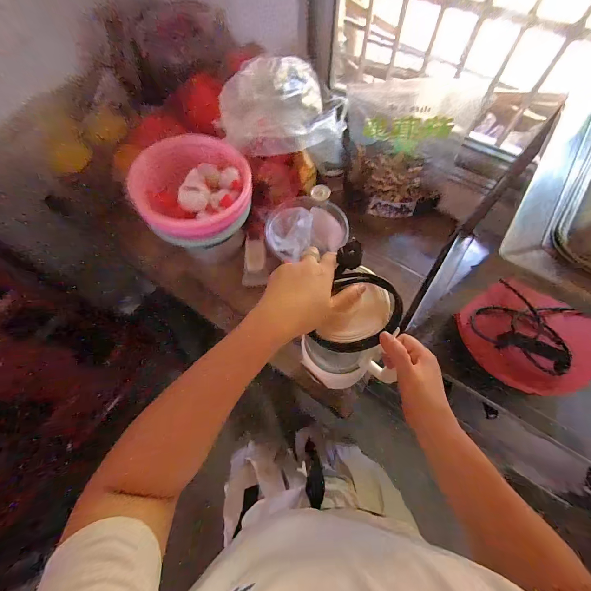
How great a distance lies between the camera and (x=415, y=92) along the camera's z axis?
885 millimetres

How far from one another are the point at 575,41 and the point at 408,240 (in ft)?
1.804

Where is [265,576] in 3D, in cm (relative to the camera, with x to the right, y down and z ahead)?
(-2.5, 23.6, 23.8)

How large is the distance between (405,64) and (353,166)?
0.331m

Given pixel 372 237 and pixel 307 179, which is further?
pixel 372 237

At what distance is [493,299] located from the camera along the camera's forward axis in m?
0.593

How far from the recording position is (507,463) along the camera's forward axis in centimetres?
64.6

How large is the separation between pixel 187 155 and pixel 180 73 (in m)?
0.382

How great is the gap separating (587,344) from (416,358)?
1.524 feet

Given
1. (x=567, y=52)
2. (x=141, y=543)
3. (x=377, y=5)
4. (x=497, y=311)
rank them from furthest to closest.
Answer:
(x=377, y=5) > (x=567, y=52) > (x=497, y=311) > (x=141, y=543)

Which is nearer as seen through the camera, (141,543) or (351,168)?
(141,543)

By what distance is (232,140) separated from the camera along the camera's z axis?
0.684m

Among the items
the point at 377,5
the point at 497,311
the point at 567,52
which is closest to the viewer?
the point at 497,311

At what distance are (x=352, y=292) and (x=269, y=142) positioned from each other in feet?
1.685

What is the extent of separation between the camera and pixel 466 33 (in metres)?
0.725

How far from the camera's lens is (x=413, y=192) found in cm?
84.0

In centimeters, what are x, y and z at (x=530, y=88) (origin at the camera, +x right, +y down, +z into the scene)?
(61.1, -53.7, 73.6)

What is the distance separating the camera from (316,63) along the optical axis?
31.68 inches

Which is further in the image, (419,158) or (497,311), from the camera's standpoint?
(419,158)

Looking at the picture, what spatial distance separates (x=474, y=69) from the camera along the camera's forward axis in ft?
2.498

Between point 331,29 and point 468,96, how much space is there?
0.421 meters

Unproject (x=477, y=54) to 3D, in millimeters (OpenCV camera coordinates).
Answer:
(473, -626, 737)

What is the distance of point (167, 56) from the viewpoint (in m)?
0.845
